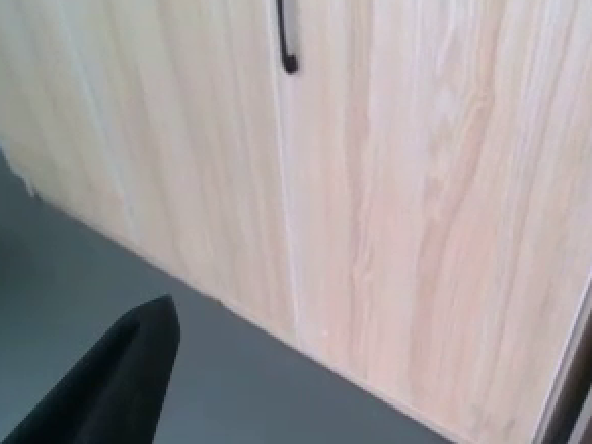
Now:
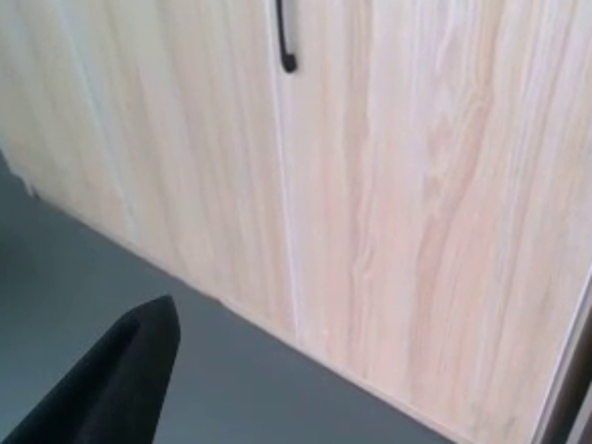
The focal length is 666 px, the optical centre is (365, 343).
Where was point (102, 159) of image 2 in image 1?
[102, 159]
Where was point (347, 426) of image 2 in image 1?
[348, 427]
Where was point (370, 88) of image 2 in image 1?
[370, 89]
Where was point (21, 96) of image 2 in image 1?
[21, 96]
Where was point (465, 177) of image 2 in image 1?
[466, 178]
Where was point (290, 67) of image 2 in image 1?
[291, 69]
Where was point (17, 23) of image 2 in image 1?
[17, 23]
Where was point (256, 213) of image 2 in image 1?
[257, 214]
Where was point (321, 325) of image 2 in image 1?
[321, 326]
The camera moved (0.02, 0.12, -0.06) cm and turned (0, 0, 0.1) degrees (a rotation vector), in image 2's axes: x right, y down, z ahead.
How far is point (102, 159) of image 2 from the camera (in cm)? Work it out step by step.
Same point in image 1: (102, 159)
Lens distortion: small
Without the rotation = (102, 159) rotated by (0, 0, -0.1) degrees = (102, 159)
Parallax in x = 102 − 102 = 0 px, too small to triangulate
Depth ≈ 108.3 cm
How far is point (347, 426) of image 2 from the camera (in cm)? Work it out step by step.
Same point in image 1: (348, 427)
Lens distortion: small
Without the rotation = (348, 427) rotated by (0, 0, -0.1) degrees = (348, 427)
Parallax in x = 348 − 347 = 1 px, too small to triangulate
Depth ≈ 107.5 cm
